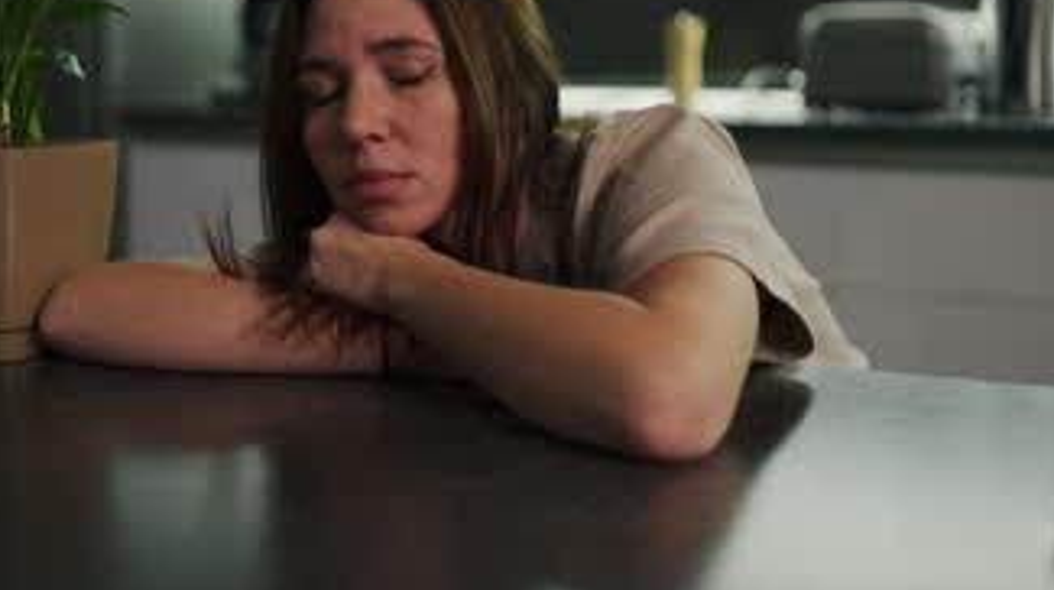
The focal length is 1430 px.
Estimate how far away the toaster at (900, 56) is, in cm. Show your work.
Opposite edges: (798, 55), (982, 56)
Actual size ~ 29.6 cm
Size in the image = sqrt((982 - 798)**2 + (56 - 55)**2) = 184 px
Depth = focal length * actual size / size in the image = 1430 * 29.6 / 184 = 230.0 cm
